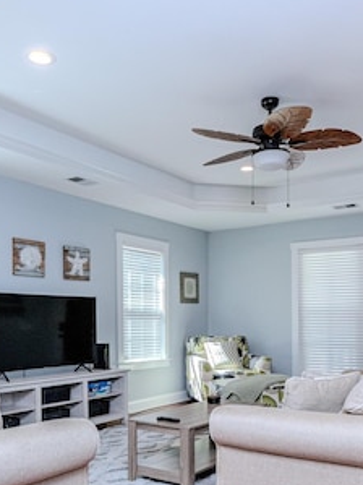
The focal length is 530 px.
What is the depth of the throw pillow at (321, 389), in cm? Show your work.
Edges: (284, 385), (359, 379)
True size ≈ 35.6 cm
Size in pixels = √((359 - 284)² + (385 - 379)²) = 75 px
Depth = focal length × true size / size in pixels = 530 × 35.6 / 75 = 251.6 cm
